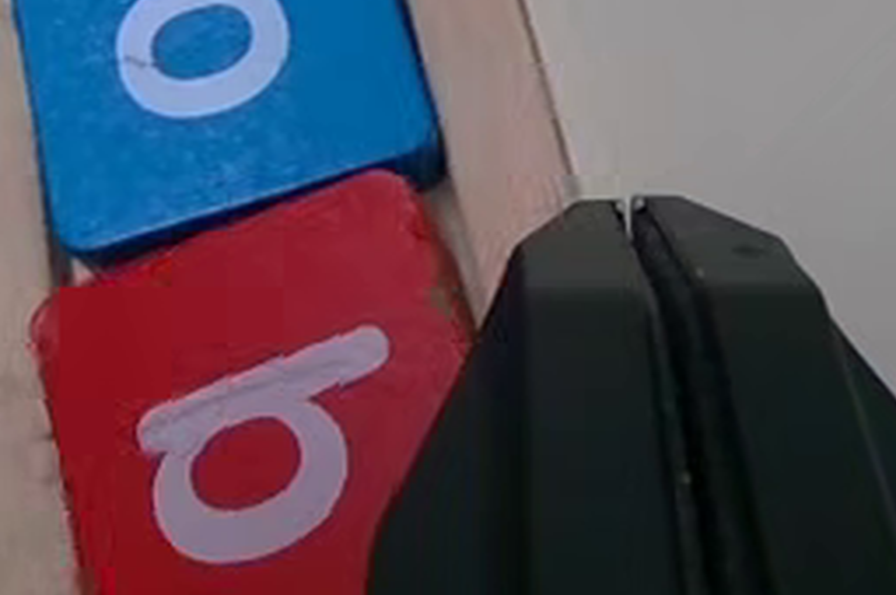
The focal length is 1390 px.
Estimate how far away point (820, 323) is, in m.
0.075
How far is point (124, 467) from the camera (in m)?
0.102
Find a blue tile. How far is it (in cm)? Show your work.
Pixel: (215, 40)
Edges: (28, 93), (400, 7)
Apparent size = √((400 − 28)² + (93 − 7)²) = 382 px
Physical size ≈ 3.2 cm
Depth = focal length × physical size ÷ apparent size = 1390 × 3.2 ÷ 382 = 11.6 cm
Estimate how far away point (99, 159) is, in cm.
11.3
